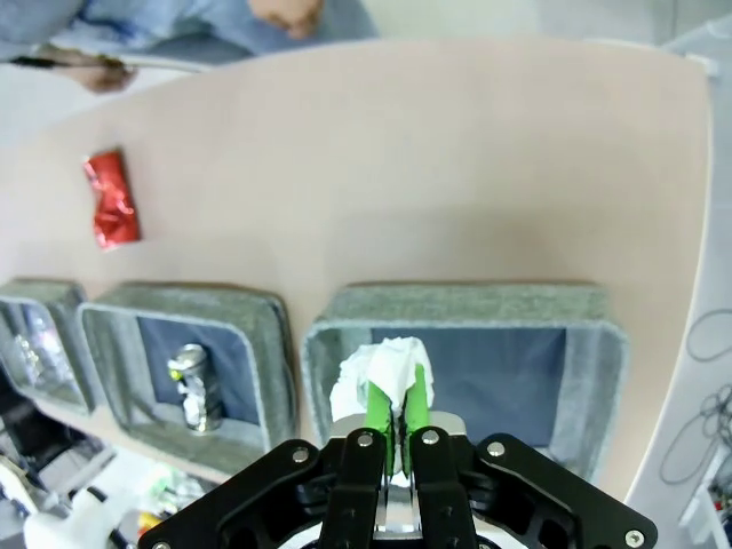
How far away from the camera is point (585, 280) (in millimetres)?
369

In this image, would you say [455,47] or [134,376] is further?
[134,376]

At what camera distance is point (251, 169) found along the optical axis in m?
0.427

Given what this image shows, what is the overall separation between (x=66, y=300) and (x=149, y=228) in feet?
0.694

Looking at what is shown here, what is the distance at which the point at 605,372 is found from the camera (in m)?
0.355

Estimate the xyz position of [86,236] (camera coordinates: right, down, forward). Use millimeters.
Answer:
(-414, -72, 530)

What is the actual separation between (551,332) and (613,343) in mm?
70

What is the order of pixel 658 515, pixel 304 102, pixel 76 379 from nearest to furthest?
pixel 304 102 < pixel 76 379 < pixel 658 515

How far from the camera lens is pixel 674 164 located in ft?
1.015

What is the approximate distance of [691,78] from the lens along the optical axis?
0.276 metres

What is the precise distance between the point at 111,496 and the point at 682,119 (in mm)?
1146

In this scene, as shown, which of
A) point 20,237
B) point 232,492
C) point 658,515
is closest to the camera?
point 232,492

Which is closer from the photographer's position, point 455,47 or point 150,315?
point 455,47

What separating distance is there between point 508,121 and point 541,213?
90mm

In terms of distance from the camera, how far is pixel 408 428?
118mm

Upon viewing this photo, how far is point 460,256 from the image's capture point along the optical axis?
398 millimetres

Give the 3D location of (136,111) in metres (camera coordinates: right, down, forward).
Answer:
(-0.284, -0.216, 0.442)

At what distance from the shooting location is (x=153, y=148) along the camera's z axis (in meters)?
0.451

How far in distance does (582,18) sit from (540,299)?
1097 mm

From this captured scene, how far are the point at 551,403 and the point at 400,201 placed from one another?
266 mm

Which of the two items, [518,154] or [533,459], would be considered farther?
[518,154]

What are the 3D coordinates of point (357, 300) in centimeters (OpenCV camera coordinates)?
(-0.6, 1.5, 39.8)

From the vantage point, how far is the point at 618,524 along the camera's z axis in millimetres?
71
